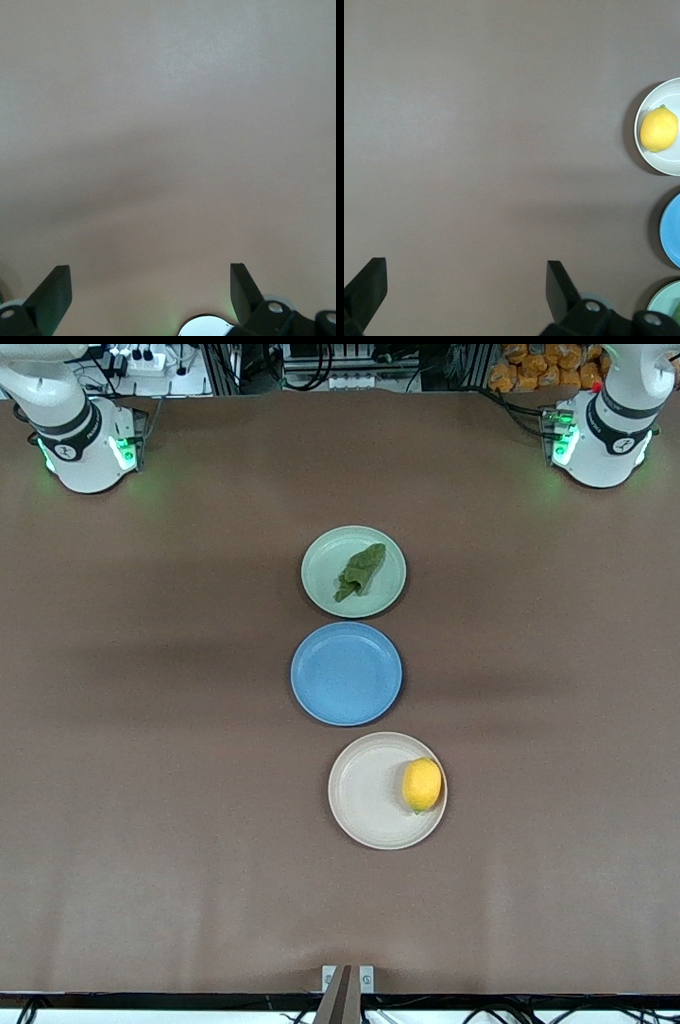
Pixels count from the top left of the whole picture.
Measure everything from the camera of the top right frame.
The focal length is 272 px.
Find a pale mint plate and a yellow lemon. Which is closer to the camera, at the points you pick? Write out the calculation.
Pale mint plate: pixel (662, 299), depth ≈ 59.1 cm
Yellow lemon: pixel (660, 128), depth ≈ 50.1 cm
Compare the depths: 50.1 < 59.1
Answer: yellow lemon
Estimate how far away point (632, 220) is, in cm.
58.6
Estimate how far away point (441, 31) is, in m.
0.557
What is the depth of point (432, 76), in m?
0.566
